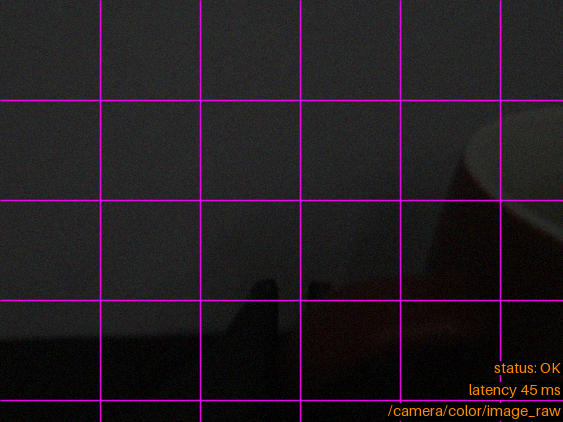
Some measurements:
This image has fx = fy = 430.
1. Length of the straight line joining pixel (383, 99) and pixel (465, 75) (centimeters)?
3.0
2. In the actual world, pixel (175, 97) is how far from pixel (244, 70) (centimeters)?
3.0
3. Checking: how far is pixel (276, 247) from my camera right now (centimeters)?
20.3
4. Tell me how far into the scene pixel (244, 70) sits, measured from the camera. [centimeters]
16.3
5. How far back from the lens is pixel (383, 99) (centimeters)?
16.7
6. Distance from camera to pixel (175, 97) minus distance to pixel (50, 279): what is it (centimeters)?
-4.2
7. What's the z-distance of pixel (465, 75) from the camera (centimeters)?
16.0
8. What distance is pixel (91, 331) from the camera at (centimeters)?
19.1
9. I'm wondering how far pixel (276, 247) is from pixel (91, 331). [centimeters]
8.9
